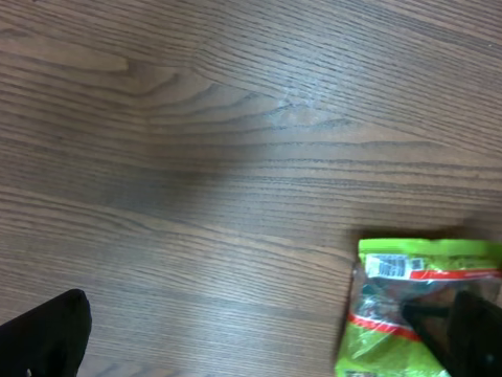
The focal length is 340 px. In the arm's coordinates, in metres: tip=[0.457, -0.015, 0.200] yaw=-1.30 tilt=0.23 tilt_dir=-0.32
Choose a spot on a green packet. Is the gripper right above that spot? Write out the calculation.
Green packet: at (410, 268)
Spot straight below the gripper: (231, 166)
Error right in the image ≈ 0.168 m
Error up in the image ≈ -0.098 m
Image right, in the arm's axes = (cos(yaw), sin(yaw)) = (cos(-1.30), sin(-1.30)) = (0.267, -0.964)
Image up, in the arm's axes = (-sin(yaw), cos(yaw)) = (0.964, 0.267)
Move = error right * image right + error up * image up = 0.168 * (0.267, -0.964) + (-0.098) * (0.964, 0.267) = (-0.050, -0.188) m
New position = tip + move = (0.457, -0.015) + (-0.050, -0.188) = (0.407, -0.203) m
Distance to move = sqrt((-0.050)^2 + (-0.188)^2) = 0.195 m
Lined up (within 0.02 m)? 0.195 >= 0.02, so no
